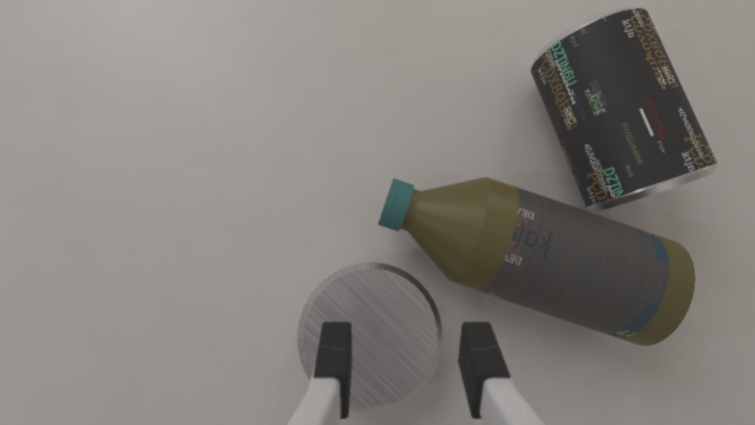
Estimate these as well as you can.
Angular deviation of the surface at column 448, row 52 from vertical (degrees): 90
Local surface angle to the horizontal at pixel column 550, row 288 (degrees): 41
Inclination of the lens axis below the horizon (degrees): 80
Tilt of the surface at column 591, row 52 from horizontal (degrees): 36
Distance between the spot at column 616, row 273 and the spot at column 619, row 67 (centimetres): 12
